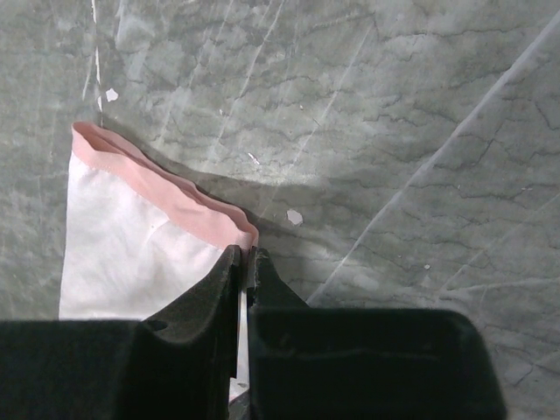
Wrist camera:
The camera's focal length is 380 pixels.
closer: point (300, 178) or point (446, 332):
Point (446, 332).
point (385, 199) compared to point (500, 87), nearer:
Point (500, 87).
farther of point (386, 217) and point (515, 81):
Point (386, 217).
